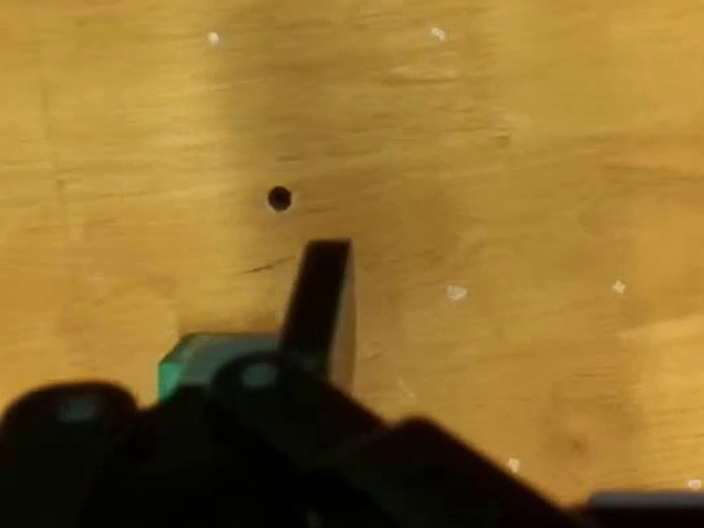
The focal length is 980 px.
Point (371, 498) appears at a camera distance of 8.8 cm.
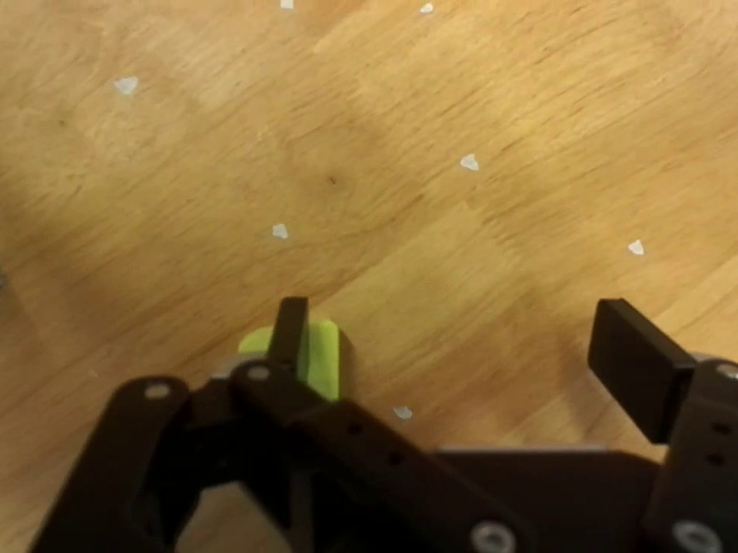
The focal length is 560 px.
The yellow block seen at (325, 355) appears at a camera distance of 17.3 cm.
